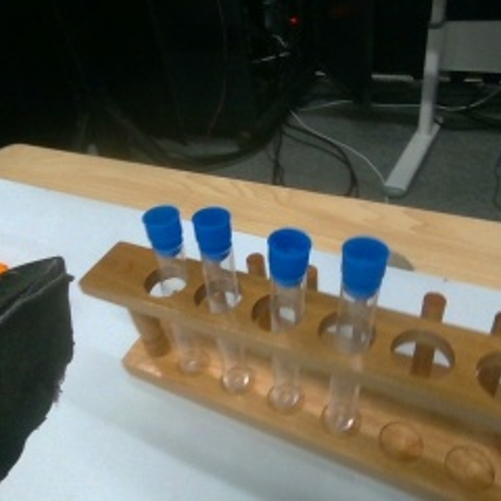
If this camera image were flipped horizontally twice, which side of the blue cap at pixel (289, 245) would the blue-capped tube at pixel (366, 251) be on: left or right?
Right.

After a horizontal flip of the picture, which one should I tell a viewer is the rightmost, the blue cap at pixel (289, 245) or the blue-capped tube?
The blue cap.

With the camera turning leftward, would whatever is at the centre of the current view leave the shot earlier or later than the wooden stand at pixel (456, 437)?
Later.

